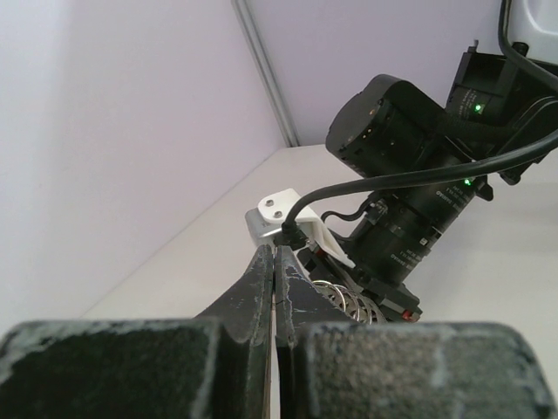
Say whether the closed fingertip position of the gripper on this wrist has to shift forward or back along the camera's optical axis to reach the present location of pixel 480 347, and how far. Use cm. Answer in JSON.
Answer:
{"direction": "back", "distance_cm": 11.7}

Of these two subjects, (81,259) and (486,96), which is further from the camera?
(81,259)

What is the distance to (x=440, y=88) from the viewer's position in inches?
29.32

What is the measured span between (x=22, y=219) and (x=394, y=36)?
73.6 centimetres

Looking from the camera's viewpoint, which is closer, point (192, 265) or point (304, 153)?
point (192, 265)

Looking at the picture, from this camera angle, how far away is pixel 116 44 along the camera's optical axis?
2.203 ft

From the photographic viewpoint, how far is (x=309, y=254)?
290 mm

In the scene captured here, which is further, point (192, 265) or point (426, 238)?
point (192, 265)

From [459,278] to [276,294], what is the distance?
378 mm

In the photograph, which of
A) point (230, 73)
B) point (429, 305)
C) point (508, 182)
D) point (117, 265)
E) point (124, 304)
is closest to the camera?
point (508, 182)

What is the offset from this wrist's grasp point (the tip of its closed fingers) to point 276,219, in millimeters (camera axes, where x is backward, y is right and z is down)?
(-109, 0, -11)

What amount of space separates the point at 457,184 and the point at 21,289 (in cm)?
62.5

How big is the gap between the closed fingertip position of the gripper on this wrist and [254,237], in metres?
0.11

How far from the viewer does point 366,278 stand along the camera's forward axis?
0.897ft

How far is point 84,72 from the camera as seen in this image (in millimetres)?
633

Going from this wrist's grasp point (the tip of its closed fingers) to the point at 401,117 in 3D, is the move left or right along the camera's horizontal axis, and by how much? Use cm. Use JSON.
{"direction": "right", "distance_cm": 8.3}

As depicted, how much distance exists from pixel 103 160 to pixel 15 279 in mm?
235

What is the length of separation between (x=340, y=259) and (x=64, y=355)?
0.821 feet

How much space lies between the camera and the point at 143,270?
2.303 ft

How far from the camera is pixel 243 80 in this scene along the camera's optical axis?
90.6cm

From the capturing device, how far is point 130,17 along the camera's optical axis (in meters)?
0.69

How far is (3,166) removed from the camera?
55.4 cm

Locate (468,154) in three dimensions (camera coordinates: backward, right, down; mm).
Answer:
(-265, 134, -38)

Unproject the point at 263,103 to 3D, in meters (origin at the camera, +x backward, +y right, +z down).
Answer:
(-0.961, -0.039, -0.270)

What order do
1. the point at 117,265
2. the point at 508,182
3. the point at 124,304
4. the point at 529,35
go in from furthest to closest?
the point at 117,265
the point at 124,304
the point at 508,182
the point at 529,35

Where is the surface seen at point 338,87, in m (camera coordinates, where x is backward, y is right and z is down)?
(-0.873, 0.139, -0.282)

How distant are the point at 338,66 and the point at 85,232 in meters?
0.62
